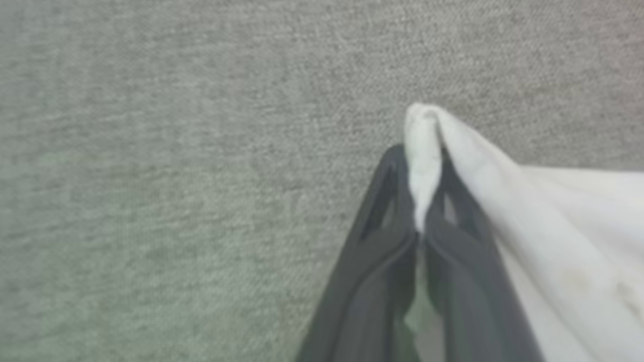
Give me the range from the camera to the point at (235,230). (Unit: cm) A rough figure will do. approx. 10 cm
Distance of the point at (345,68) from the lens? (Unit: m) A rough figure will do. approx. 0.11 m
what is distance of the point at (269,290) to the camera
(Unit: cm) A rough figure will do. approx. 10 cm
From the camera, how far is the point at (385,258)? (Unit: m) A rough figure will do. approx. 0.08 m
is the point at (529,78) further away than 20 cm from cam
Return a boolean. false
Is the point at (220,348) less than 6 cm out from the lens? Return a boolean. false
